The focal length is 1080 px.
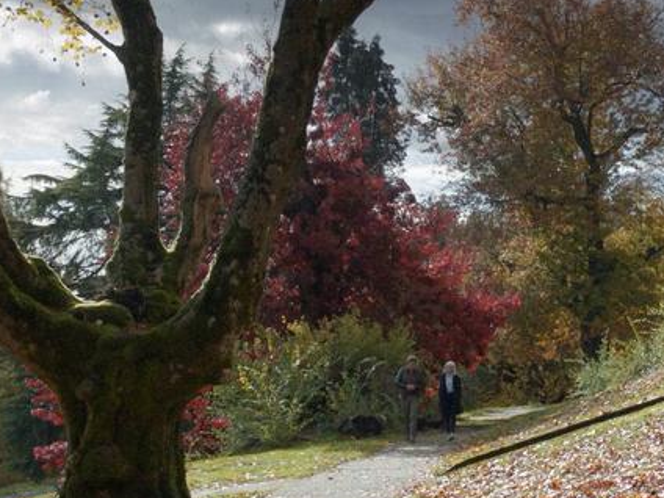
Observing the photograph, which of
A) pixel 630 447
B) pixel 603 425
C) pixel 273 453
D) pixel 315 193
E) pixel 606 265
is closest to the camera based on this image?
pixel 630 447

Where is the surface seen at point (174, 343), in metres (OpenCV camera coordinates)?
(-1.60, 0.97, 11.47)

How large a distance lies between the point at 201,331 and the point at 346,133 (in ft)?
48.5

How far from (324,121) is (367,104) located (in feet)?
99.2

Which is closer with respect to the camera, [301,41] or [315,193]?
[301,41]

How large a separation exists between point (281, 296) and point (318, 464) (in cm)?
724

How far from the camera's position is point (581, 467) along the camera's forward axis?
12369mm

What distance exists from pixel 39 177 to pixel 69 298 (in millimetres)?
34947

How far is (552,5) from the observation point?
29622 mm

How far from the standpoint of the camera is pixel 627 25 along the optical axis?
95.7ft

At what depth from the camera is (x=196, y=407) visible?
22612 mm

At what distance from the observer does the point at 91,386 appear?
11.6 meters

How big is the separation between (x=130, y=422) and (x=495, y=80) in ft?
66.5

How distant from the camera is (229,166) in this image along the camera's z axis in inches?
985

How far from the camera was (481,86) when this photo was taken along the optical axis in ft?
99.3

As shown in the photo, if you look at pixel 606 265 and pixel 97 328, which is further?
pixel 606 265

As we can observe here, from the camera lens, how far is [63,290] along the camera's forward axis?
12.4 m

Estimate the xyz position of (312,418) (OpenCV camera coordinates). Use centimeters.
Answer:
(-38, 356, 2307)

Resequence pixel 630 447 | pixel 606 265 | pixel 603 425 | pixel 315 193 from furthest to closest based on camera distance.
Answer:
pixel 606 265
pixel 315 193
pixel 603 425
pixel 630 447

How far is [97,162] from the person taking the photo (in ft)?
149

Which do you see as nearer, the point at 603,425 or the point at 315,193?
the point at 603,425

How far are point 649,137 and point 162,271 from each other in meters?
20.7

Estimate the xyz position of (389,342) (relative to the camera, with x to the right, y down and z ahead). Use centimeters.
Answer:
(128, 207, 2413)
